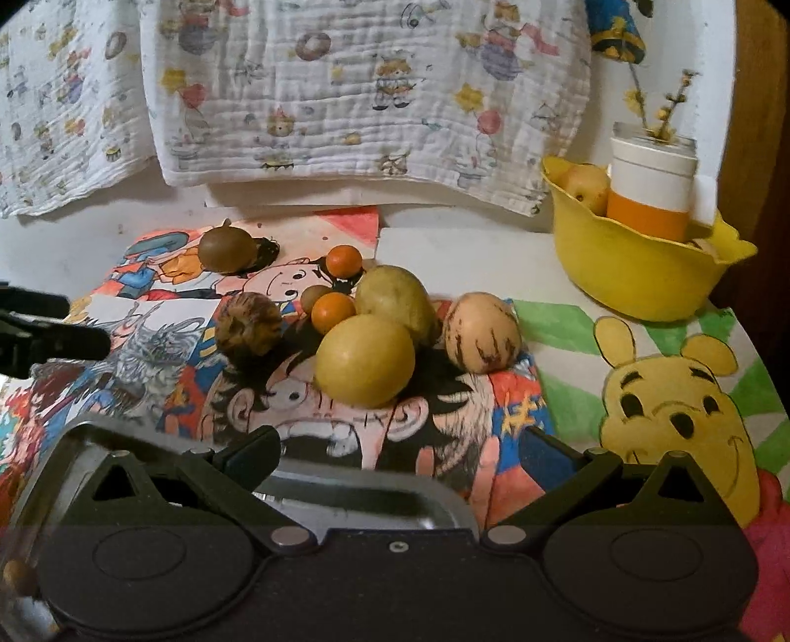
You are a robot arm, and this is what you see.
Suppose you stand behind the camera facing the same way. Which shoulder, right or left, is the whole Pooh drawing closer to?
right
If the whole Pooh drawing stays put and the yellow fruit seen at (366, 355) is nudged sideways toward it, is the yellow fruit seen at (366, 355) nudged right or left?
right
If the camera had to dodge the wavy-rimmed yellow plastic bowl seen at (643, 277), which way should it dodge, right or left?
left
